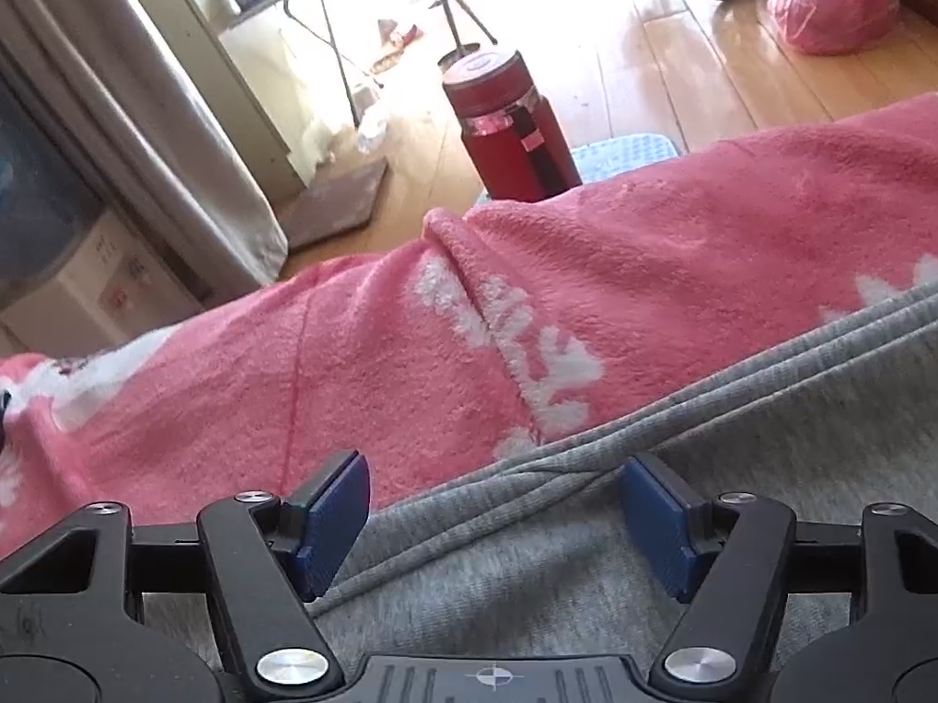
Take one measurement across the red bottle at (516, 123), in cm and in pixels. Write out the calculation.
Physical span: about 7.5 cm
Edge pixels: (465, 146), (551, 108)
Span in pixels = sqrt((551 - 465)^2 + (146 - 108)^2) = 94 px
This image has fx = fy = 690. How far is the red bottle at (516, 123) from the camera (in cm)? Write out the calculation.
Depth = focal length * physical span / span in pixels = 690 * 7.5 / 94 = 55.1 cm
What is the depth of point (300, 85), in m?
1.74
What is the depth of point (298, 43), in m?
1.76
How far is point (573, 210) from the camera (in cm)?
27.0
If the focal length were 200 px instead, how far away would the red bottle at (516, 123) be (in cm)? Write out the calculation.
Depth = focal length * physical span / span in pixels = 200 * 7.5 / 94 = 16.0 cm
